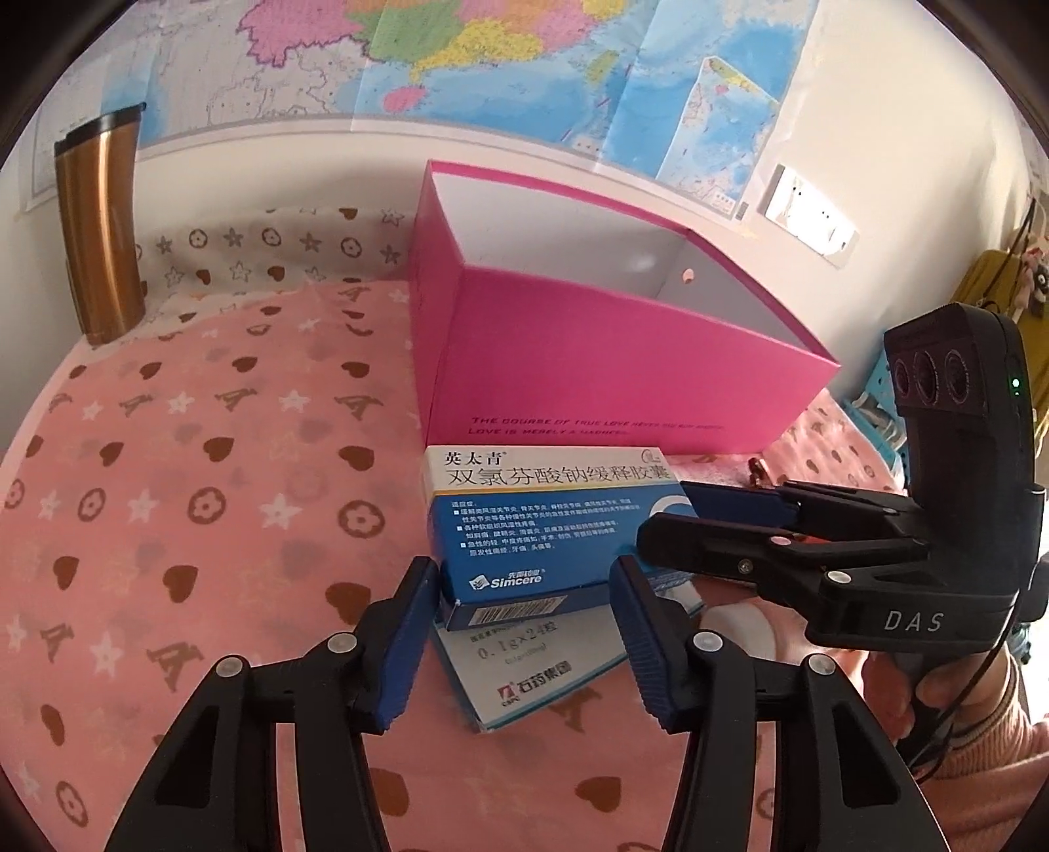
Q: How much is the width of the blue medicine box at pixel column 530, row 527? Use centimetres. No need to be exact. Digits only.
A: 6
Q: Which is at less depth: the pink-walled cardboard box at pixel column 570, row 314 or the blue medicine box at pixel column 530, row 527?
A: blue medicine box
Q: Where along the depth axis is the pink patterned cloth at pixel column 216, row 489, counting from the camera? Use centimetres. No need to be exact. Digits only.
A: 15
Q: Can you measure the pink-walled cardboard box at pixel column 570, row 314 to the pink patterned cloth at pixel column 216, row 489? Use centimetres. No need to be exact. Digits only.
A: 18
